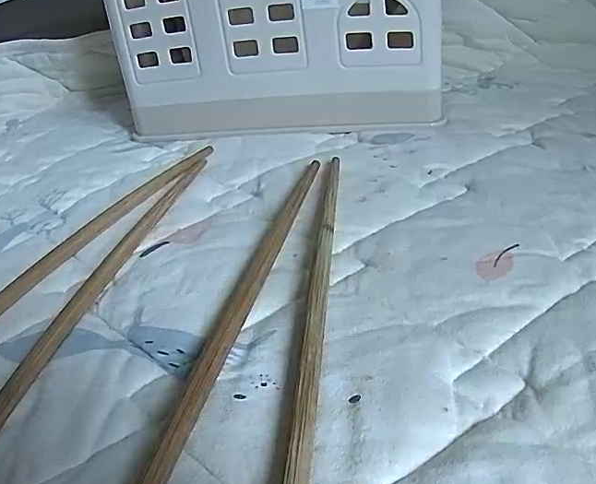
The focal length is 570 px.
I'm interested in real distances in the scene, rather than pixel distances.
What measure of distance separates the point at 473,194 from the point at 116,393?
6.69 inches

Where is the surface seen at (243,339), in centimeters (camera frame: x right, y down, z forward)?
(-1.7, 3.1, 17.7)

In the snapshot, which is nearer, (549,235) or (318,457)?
(318,457)

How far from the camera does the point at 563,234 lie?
0.213m

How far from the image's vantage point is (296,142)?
313 mm

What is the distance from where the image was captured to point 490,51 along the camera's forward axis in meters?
0.423

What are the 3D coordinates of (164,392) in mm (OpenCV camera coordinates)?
(-40, 44, 162)

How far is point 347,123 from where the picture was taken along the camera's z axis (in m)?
0.325

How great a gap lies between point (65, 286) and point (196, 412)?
9.9 centimetres

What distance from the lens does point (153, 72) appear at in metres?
0.329

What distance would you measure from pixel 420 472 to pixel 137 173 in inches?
9.17

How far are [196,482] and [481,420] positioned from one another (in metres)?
0.076

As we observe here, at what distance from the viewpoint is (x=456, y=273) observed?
0.641ft

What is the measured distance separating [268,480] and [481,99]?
0.998ft

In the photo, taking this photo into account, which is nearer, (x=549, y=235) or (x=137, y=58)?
(x=549, y=235)

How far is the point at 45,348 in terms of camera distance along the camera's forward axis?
0.182 m

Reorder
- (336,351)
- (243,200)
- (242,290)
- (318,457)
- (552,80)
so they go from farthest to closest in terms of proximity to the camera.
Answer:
(552,80)
(243,200)
(242,290)
(336,351)
(318,457)

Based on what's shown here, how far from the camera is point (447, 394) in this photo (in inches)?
5.85

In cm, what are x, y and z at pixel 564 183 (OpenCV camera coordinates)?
(12.5, -3.3, 25.1)

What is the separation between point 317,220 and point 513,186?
9.3cm

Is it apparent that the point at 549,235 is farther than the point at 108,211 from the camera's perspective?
No

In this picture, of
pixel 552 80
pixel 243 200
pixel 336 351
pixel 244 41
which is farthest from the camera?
pixel 552 80

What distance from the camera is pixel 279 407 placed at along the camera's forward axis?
15.1 cm
